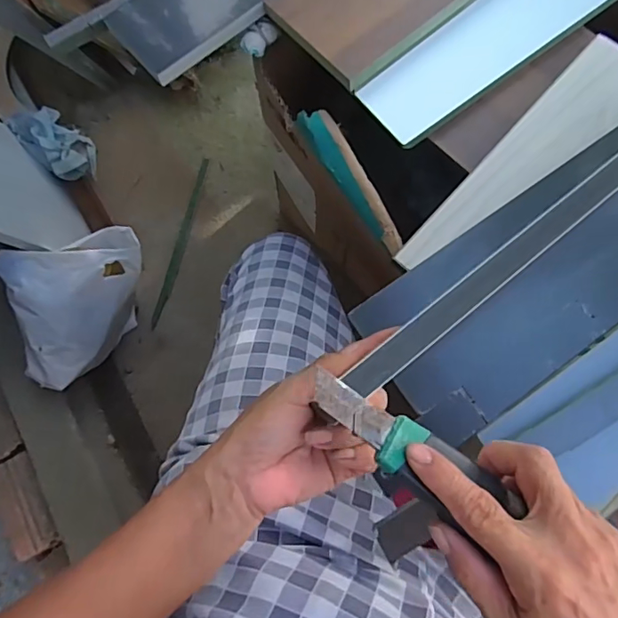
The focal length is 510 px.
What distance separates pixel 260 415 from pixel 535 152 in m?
0.338

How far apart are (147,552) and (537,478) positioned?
0.212 meters

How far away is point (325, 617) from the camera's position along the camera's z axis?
1.038 feet

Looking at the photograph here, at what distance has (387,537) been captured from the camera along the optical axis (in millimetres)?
349

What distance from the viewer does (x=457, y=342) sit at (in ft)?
1.270

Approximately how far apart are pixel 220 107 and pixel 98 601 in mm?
1047

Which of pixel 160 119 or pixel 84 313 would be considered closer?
pixel 84 313

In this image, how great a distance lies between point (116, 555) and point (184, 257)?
31.68 inches

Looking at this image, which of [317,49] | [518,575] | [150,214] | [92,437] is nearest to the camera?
[518,575]

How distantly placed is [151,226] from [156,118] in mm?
275

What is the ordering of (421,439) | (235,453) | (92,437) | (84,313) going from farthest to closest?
(92,437), (84,313), (235,453), (421,439)

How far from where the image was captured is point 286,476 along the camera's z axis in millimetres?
308

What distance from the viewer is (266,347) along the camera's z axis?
48.9 cm

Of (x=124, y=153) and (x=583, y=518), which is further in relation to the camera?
(x=124, y=153)

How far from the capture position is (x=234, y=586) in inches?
13.25

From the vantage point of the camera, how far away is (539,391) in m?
0.377

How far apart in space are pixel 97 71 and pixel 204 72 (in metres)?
0.233

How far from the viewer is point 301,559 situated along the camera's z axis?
357 mm

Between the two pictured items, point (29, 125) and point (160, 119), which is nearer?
point (29, 125)

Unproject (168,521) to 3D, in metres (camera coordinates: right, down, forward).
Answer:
(-0.078, 0.119, 0.305)

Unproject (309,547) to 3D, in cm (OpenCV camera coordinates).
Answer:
(0.2, 16.7, 37.8)

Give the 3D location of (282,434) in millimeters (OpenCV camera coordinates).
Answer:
(-15, 72, 305)

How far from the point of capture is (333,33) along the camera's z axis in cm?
48.2
